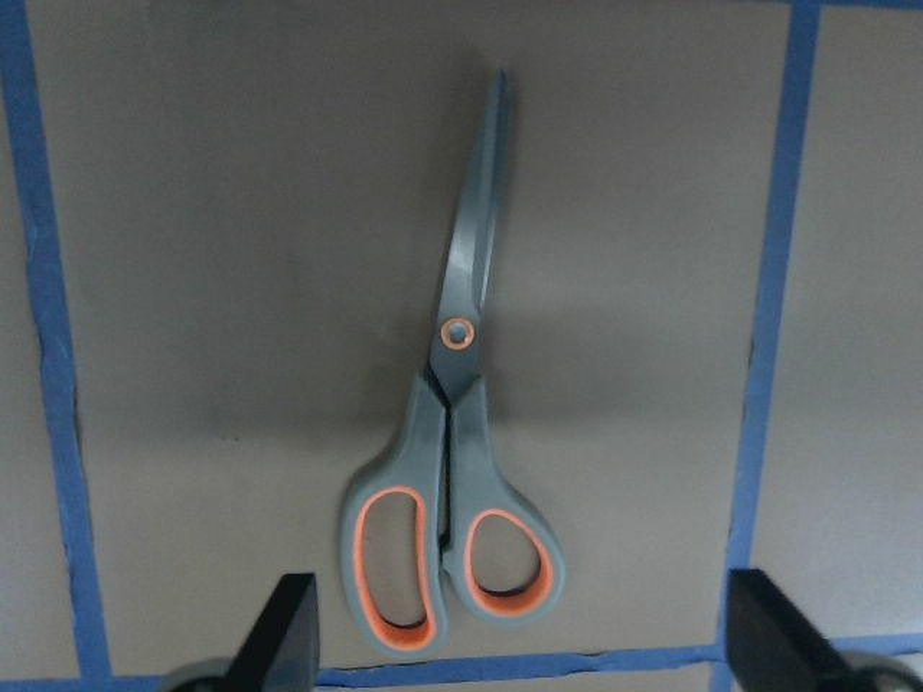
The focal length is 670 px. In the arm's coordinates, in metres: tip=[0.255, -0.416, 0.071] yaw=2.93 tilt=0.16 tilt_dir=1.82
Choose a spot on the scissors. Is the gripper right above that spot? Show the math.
Scissors: at (443, 438)
Spot straight below the gripper: (487, 471)
Gap right in the image ~ -0.015 m
Gap up in the image ~ 0.011 m
Image right, in the arm's axes = (cos(yaw), sin(yaw)) = (cos(2.93), sin(2.93)) = (-0.978, 0.210)
Image up, in the arm's axes = (-sin(yaw), cos(yaw)) = (-0.210, -0.978)
Move = gap right * image right + gap up * image up = -0.015 * (-0.978, 0.210) + 0.011 * (-0.210, -0.978) = (0.012, -0.014) m
New position = tip + move = (0.255, -0.416) + (0.012, -0.014) = (0.267, -0.430) m
Distance to move = sqrt(0.012**2 + (-0.014)**2) = 0.018 m
Lined up (within 0.02 m)? 0.018 < 0.02, so yes
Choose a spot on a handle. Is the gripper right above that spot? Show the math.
Handle: at (408, 472)
Spot straight below the gripper: (487, 471)
Gap right in the image ~ -0.027 m
Gap up in the image ~ 0.001 m
Image right, in the arm's axes = (cos(yaw), sin(yaw)) = (cos(2.93), sin(2.93)) = (-0.978, 0.210)
Image up, in the arm's axes = (-sin(yaw), cos(yaw)) = (-0.210, -0.978)
Move = gap right * image right + gap up * image up = -0.027 * (-0.978, 0.210) + 0.001 * (-0.210, -0.978) = (0.026, -0.007) m
New position = tip + move = (0.255, -0.416) + (0.026, -0.007) = (0.281, -0.423) m
Distance to move = sqrt(0.026**2 + (-0.007)**2) = 0.027 m
Lined up (within 0.02 m)? 0.027 >= 0.02, so no
